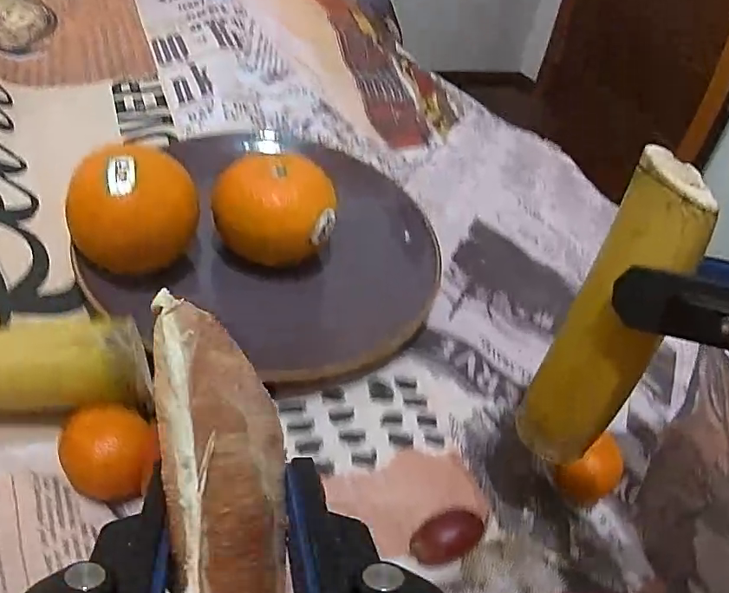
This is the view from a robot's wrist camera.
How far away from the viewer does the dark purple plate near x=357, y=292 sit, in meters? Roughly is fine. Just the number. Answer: 0.28
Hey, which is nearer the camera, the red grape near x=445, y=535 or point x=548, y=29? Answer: red grape near x=445, y=535
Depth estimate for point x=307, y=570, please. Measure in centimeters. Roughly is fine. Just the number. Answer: 8
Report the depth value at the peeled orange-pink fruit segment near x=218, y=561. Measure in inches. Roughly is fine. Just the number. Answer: 3
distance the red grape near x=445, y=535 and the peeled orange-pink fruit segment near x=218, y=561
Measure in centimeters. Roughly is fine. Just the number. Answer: 13
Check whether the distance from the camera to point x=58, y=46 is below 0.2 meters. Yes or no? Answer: No
